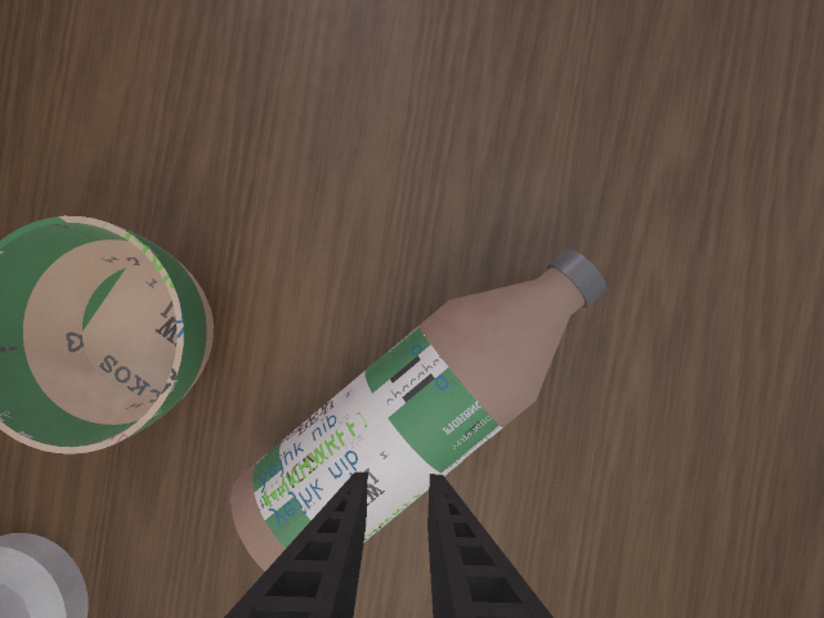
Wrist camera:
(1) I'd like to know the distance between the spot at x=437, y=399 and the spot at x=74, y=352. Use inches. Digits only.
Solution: 9
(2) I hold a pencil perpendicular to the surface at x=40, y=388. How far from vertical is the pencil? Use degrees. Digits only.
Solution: 76
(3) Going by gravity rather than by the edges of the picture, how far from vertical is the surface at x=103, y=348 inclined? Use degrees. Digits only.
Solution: 90
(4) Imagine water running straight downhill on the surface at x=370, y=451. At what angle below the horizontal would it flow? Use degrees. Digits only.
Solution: 7
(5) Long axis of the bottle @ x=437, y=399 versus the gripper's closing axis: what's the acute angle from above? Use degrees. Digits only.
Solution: 42
